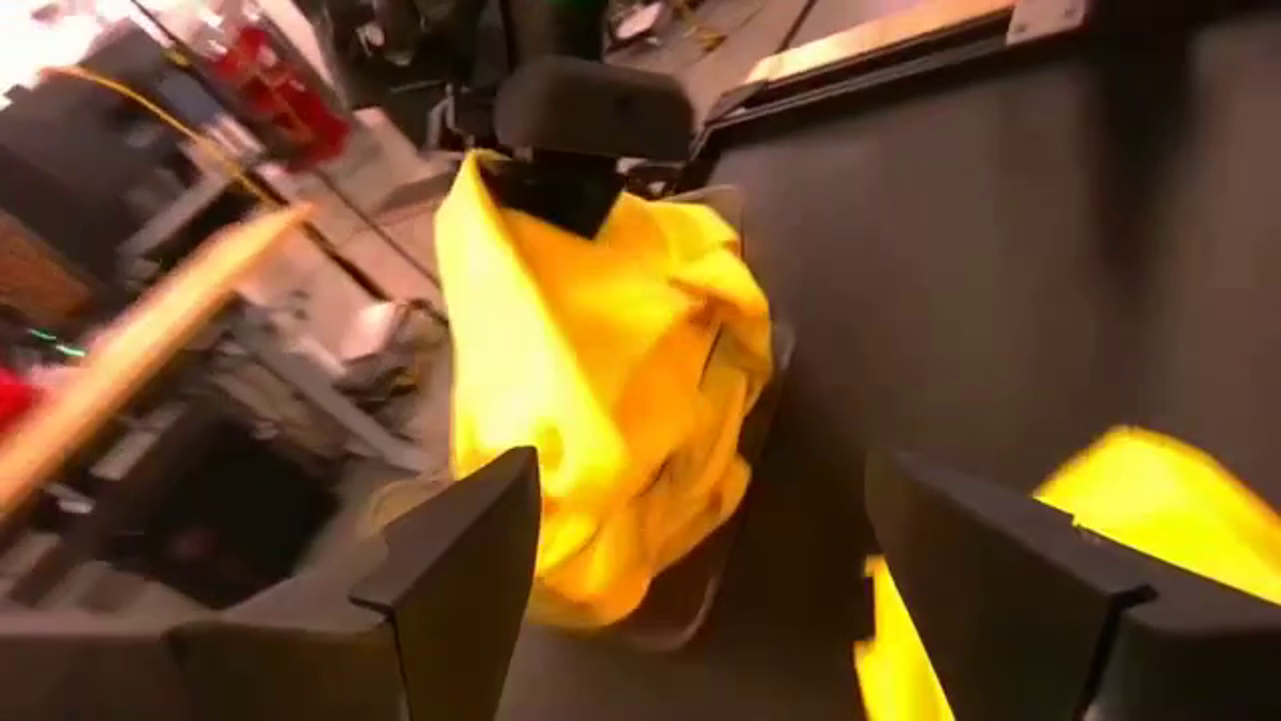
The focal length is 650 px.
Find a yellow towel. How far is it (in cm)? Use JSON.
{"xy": [611, 323], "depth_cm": 27.8}
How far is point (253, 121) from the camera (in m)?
2.25
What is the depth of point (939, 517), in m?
0.08
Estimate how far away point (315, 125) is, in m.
4.72
